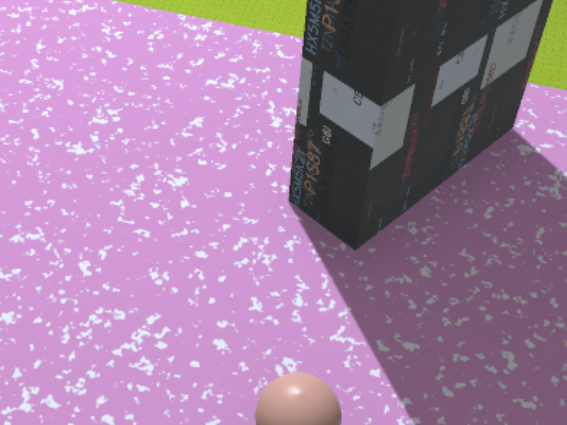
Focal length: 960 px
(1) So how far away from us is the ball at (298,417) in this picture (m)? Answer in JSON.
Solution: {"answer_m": 0.459}
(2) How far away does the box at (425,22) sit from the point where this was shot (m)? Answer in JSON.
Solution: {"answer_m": 0.483}
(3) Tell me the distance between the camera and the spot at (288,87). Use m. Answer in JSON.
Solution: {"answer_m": 0.686}
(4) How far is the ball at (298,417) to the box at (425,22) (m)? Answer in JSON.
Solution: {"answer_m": 0.205}
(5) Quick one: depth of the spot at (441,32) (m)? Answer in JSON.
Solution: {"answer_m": 0.503}
